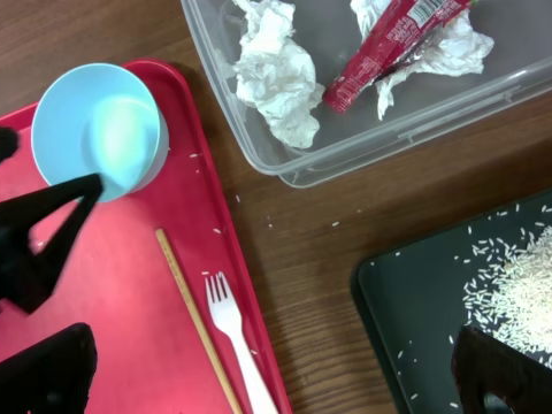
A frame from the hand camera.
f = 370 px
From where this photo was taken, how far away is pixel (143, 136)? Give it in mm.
351mm, roughly.
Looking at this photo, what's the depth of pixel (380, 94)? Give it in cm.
30.6cm, roughly.
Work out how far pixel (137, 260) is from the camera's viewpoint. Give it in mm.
The camera is 351mm from pixel (137, 260).
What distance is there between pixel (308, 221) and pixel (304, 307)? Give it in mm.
Roughly 76mm.
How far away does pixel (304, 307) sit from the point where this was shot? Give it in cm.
32.8cm from the camera.
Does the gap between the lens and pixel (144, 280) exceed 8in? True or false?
true
